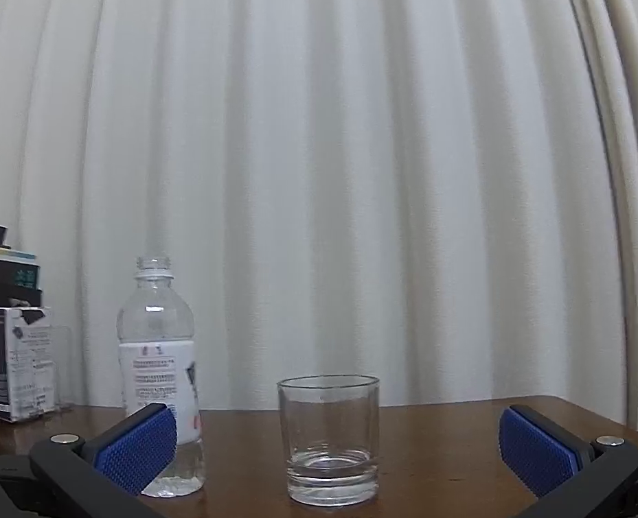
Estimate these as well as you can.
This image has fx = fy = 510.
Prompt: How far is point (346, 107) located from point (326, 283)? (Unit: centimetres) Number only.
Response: 28.2

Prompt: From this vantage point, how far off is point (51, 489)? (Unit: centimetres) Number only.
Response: 7.1

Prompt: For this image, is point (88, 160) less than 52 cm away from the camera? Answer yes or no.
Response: No.

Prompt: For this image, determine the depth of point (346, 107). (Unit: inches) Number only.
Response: 31.1

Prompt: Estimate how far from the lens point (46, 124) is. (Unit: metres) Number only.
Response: 0.817

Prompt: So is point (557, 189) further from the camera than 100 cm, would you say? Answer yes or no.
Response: No.

